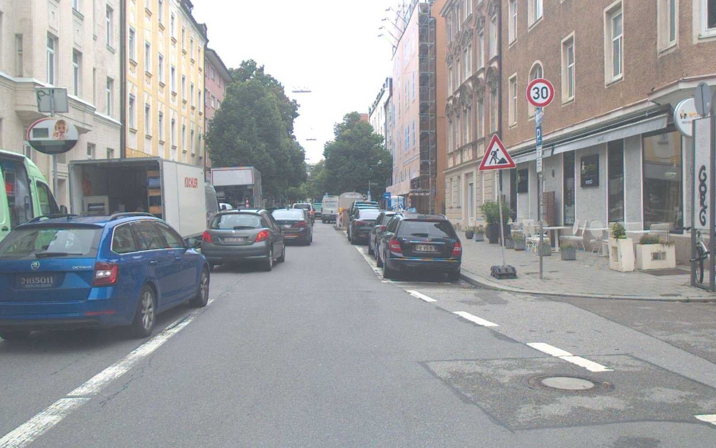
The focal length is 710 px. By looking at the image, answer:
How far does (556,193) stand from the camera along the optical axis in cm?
2486

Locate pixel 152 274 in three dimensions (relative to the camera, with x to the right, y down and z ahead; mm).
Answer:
(-2518, 585, 8738)

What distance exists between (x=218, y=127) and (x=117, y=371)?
182ft

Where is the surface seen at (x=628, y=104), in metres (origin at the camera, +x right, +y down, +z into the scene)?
(7.26, -3.04, 18.78)

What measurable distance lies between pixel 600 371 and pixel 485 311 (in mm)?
4229

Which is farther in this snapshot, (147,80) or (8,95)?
(147,80)

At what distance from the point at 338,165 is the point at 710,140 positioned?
64.2 metres

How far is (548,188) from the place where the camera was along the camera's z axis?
2587 centimetres

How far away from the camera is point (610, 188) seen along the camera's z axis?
2015 cm

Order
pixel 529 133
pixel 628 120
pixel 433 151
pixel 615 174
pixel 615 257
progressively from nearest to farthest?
pixel 615 257 → pixel 628 120 → pixel 615 174 → pixel 529 133 → pixel 433 151

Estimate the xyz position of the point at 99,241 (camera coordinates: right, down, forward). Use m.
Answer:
(-2.83, 0.18, 7.81)

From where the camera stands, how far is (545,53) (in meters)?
26.0

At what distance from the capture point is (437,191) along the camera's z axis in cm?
5083

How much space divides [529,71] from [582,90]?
20.1 feet

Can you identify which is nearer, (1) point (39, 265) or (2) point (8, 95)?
(1) point (39, 265)

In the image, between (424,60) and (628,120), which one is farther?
(424,60)

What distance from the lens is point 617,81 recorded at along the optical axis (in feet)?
64.3

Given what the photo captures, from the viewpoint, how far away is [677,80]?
15327mm

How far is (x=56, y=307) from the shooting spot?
7529 mm

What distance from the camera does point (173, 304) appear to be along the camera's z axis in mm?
9547

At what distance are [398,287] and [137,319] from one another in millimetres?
6801

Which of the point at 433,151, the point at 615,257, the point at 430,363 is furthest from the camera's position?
the point at 433,151

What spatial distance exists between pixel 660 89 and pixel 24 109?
71.0 ft
